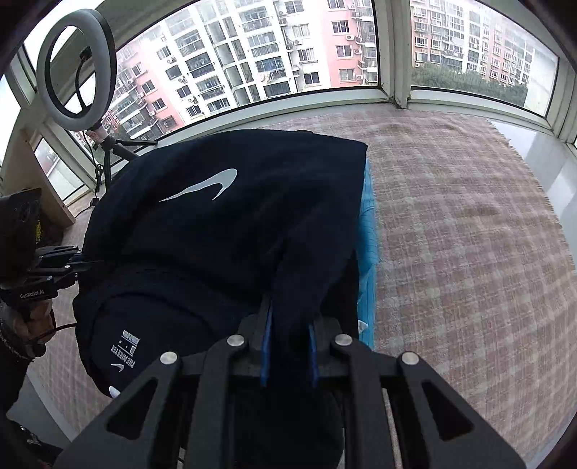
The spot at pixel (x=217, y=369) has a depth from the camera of 6 centimetres.
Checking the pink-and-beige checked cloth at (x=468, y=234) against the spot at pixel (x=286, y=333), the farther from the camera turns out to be the pink-and-beige checked cloth at (x=468, y=234).
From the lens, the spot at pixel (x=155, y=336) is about 11 centimetres away.
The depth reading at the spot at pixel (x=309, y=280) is 10 centimetres.
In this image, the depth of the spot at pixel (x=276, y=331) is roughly 9 centimetres.
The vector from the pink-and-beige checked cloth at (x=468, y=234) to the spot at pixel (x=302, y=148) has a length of 22 centimetres.
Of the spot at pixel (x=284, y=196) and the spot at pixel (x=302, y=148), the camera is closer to the spot at pixel (x=284, y=196).
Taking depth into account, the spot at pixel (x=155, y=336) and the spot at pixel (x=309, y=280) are 10 centimetres apart.
